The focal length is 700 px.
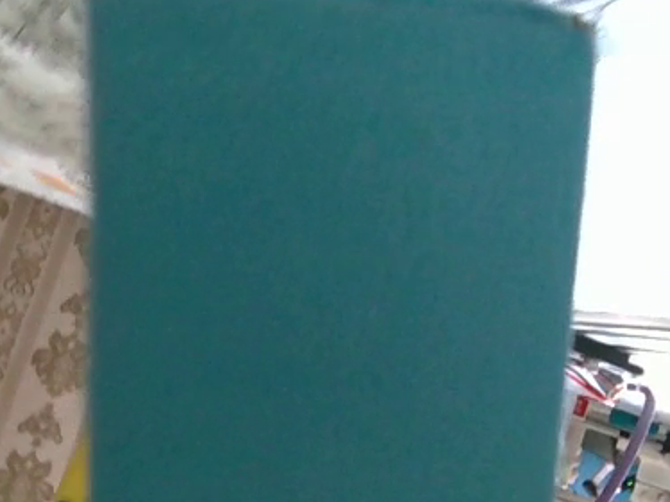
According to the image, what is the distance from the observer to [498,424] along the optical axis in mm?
56

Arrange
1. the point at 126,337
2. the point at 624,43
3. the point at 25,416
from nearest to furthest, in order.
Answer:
the point at 126,337
the point at 624,43
the point at 25,416

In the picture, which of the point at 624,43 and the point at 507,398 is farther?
the point at 624,43

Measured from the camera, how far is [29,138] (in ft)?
1.140

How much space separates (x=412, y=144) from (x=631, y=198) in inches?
5.15

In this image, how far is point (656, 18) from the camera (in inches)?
3.84

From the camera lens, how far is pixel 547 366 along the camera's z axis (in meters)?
0.056

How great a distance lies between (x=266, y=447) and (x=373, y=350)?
11mm

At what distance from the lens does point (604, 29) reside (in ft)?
0.340

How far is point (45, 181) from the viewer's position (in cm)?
50.2

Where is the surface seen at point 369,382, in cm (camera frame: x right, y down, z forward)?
(0.3, 1.0, 5.3)

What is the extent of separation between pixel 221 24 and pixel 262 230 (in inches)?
0.58

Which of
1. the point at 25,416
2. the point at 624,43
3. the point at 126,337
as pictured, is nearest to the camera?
the point at 126,337

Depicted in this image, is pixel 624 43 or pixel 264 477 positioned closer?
pixel 264 477

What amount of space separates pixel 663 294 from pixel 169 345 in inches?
9.38

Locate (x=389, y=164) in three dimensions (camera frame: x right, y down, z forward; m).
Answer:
(0.004, -0.006, 0.052)

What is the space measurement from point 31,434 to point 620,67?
2.413 ft

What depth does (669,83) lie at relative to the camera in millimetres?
112

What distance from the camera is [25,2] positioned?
162mm

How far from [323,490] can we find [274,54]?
0.033 m

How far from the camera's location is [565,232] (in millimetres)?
56

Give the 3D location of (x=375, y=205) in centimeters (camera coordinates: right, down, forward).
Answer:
(0.3, -0.3, 5.2)

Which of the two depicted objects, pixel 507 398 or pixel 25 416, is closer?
pixel 507 398
